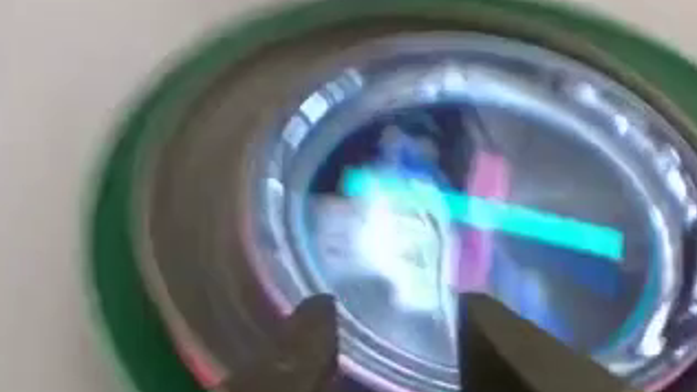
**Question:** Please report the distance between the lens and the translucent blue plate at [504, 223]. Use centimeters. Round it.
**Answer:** 24 centimeters

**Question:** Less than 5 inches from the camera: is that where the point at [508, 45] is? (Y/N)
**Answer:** N

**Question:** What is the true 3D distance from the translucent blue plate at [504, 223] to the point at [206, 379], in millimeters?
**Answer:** 110 millimeters

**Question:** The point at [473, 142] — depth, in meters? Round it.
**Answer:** 0.26 meters

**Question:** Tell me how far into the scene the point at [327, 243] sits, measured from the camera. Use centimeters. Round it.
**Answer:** 23 centimeters

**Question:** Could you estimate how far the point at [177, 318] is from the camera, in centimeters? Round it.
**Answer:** 19 centimeters

